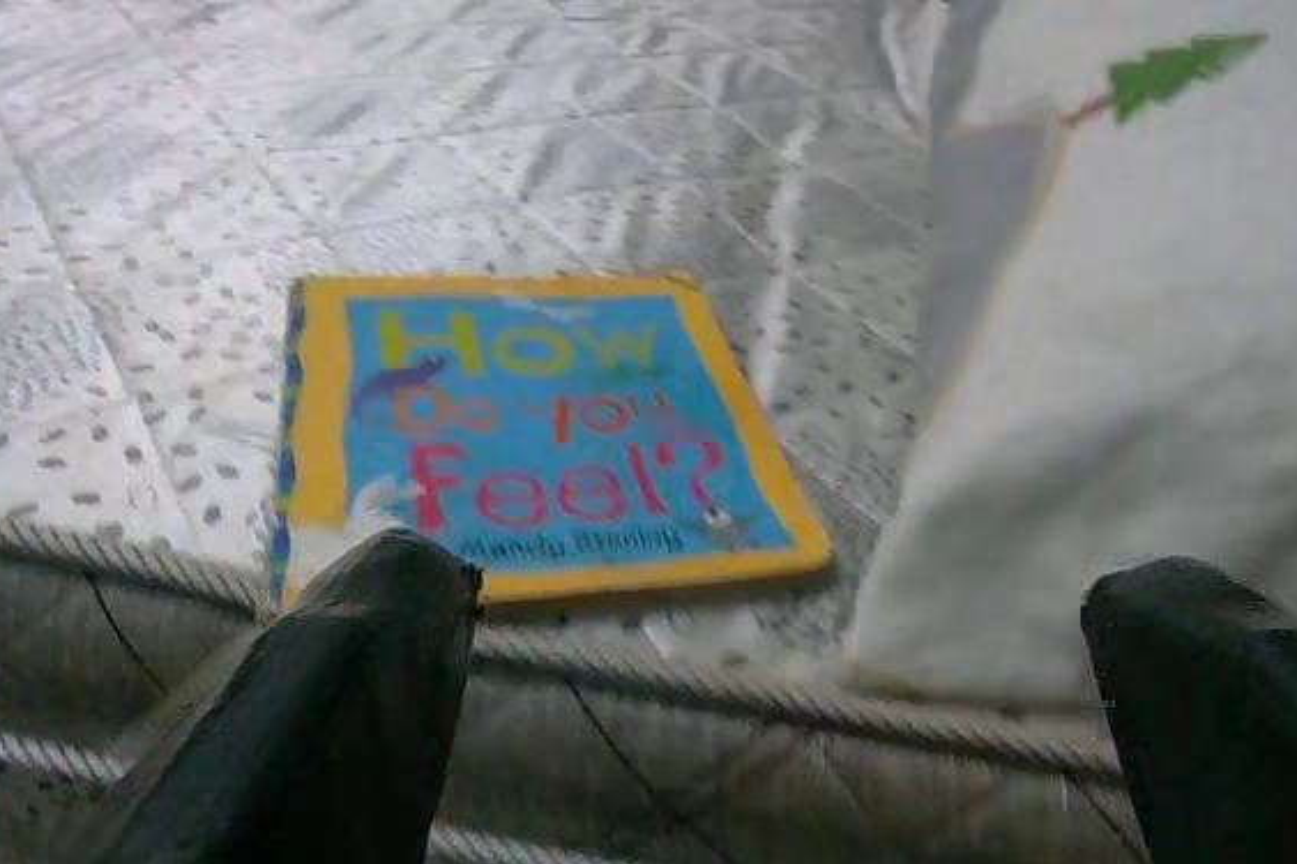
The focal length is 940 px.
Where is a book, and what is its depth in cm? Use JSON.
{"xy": [542, 434], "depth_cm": 33.5}
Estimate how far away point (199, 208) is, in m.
0.450
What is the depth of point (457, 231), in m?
0.459
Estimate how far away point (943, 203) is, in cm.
40.5
